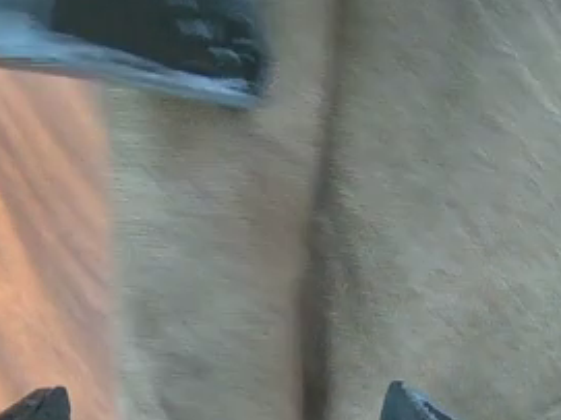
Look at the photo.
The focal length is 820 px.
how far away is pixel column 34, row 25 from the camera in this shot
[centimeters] Roughly 10.7 centimeters from the viewpoint.
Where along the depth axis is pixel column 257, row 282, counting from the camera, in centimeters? The camera is 18.5 centimeters from pixel column 257, row 282.
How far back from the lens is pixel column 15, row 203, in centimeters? The camera is 21.5 centimeters from pixel column 15, row 203.
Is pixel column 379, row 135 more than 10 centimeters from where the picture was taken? yes
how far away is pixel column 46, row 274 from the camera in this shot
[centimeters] Close to 21.6 centimeters.
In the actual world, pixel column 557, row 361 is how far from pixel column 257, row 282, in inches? 2.7 inches or so.
